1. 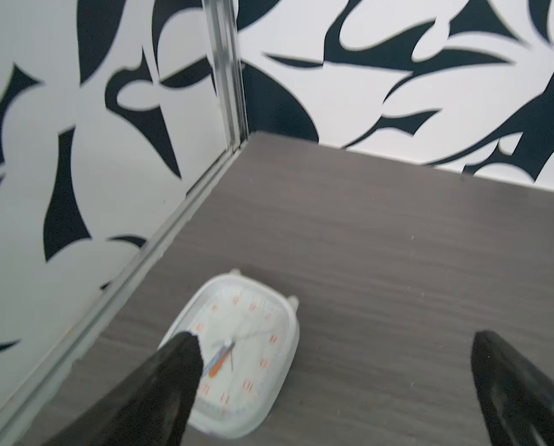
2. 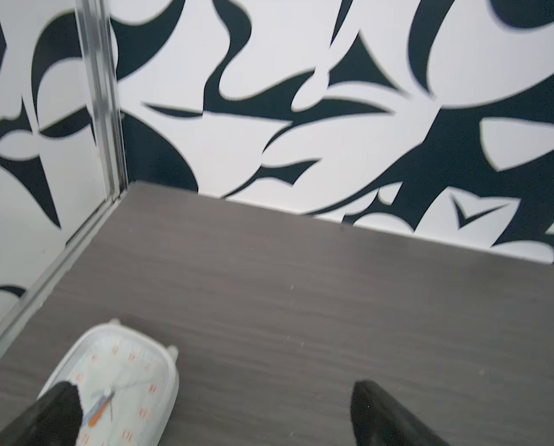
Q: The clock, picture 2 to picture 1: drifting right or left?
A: Right
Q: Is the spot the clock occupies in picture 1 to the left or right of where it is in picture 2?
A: Right
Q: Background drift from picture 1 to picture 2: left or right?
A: Left
